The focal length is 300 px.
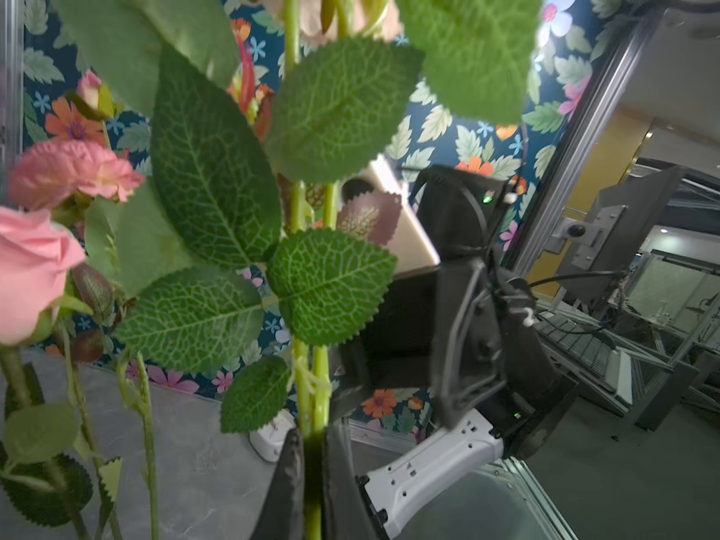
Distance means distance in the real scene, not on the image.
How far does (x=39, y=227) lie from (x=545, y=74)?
2.405ft

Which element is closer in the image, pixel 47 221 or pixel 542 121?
pixel 47 221

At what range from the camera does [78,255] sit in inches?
5.61

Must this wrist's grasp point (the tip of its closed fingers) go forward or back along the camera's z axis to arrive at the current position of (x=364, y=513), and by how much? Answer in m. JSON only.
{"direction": "back", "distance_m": 0.030}

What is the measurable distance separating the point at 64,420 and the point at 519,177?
66.8 centimetres

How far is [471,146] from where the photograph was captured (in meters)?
0.612

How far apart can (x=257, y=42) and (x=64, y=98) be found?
37.4 cm

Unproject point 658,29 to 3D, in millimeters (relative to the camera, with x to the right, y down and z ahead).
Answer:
(472, -361, 561)

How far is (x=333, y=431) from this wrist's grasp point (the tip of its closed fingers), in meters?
0.009

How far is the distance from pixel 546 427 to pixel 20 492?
0.534 metres

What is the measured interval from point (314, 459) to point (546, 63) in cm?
71.7

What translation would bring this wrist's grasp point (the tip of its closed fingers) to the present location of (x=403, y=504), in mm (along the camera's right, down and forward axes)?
(67, 233, 305)

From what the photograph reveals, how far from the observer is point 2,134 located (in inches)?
18.24

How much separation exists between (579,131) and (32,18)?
38.74 inches

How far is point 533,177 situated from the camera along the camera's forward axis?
2.126 feet

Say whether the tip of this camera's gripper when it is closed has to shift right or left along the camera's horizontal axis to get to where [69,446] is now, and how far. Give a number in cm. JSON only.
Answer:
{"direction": "left", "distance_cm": 13.3}

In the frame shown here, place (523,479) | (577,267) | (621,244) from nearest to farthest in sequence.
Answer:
(621,244) < (577,267) < (523,479)

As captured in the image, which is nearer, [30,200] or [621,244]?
[30,200]

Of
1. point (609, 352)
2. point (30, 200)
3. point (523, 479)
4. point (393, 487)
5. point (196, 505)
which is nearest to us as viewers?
point (30, 200)

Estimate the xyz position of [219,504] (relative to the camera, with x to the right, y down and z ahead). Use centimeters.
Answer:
(-23.5, 36.6, 47.1)

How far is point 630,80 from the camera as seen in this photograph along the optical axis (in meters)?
0.586

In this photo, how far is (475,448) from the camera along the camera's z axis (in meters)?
0.434

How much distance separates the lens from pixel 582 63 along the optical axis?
59.3 centimetres

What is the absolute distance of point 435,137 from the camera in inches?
23.51

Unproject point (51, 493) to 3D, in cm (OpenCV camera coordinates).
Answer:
(-16.1, 11.0, 13.5)

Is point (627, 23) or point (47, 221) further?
point (627, 23)

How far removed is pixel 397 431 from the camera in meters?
0.818
